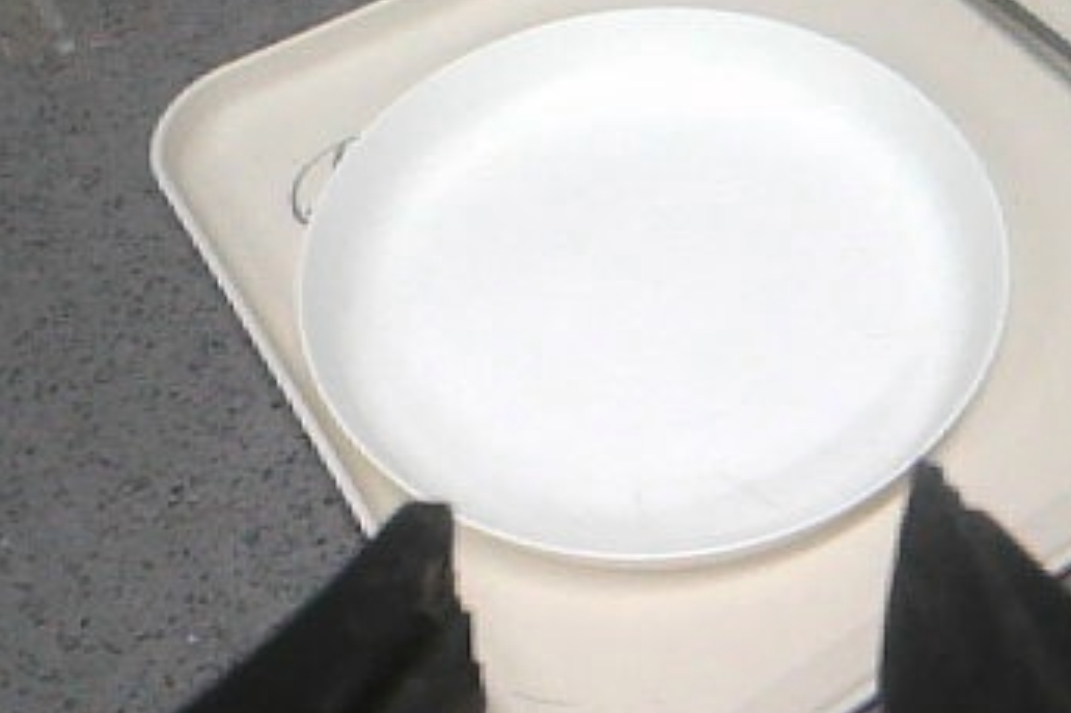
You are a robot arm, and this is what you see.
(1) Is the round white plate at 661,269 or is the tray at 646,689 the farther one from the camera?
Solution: round white plate
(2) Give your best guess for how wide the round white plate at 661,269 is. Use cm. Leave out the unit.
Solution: 18.1
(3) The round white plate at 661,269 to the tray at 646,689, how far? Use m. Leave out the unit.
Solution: 0.118
